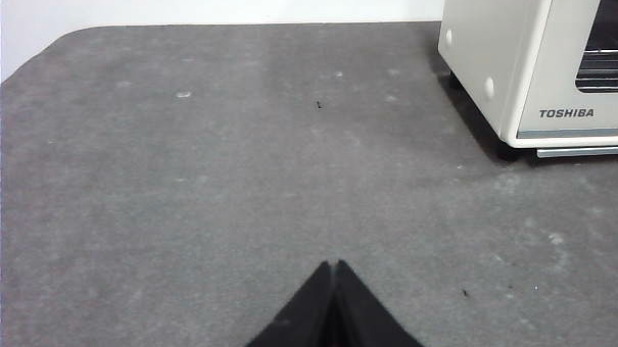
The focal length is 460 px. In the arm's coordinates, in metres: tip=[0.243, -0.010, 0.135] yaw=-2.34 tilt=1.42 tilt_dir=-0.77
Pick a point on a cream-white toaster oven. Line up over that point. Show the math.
Cream-white toaster oven: at (548, 26)
Spot straight below the gripper: below the picture
Error right in the picture: about 0.141 m
Error up in the picture: about 0.221 m
Picture right, in the arm's axes = (cos(yaw), sin(yaw)) = (cos(-2.34), sin(-2.34)) = (-0.696, -0.718)
Picture up, in the arm's axes = (-sin(yaw), cos(yaw)) = (0.718, -0.696)
Move = error right * picture right + error up * picture up = 0.141 * (-0.696, -0.718) + 0.221 * (0.718, -0.696) = (0.061, -0.255) m
Target = tip + move = (0.243, -0.010) + (0.061, -0.255) = (0.304, -0.265) m
Length of the move = sqrt(0.061^2 + (-0.255)^2) = 0.262 m
Lined up already (within 0.02 m)? 0.262 >= 0.02, so no
